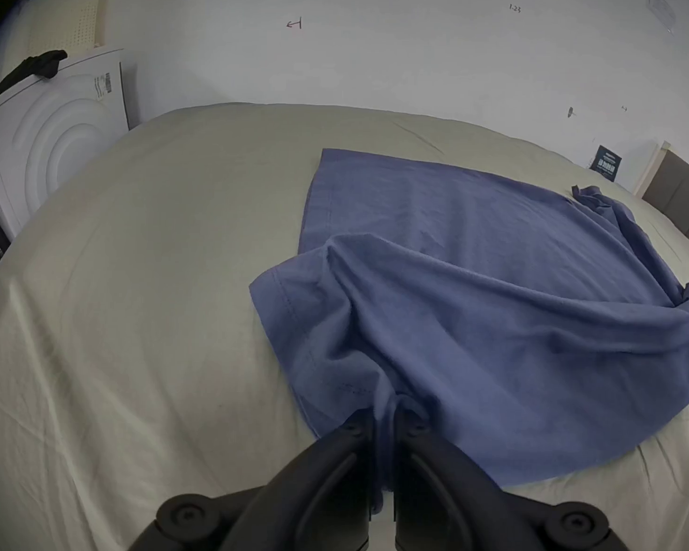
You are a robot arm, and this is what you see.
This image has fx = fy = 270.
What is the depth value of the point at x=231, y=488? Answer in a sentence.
Measured from the camera, the point at x=231, y=488 is 8.9 centimetres away.
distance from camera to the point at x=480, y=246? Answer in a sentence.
From where the picture was taken, the point at x=480, y=246 is about 20.0 centimetres away.
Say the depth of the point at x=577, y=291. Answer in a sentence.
From the viewpoint of this photo, the point at x=577, y=291 is 17.0 centimetres away.
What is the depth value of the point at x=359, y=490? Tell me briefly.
The depth at the point at x=359, y=490 is 6.8 centimetres.
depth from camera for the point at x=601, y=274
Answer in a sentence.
The range from the camera to the point at x=601, y=274 is 19.1 centimetres.
